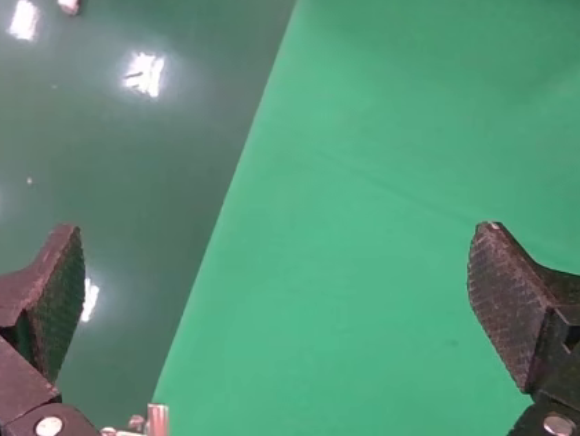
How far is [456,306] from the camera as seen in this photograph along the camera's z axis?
27.1 cm

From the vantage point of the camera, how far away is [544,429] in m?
0.088

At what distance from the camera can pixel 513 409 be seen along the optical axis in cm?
26.1

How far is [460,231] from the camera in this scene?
26.8 cm
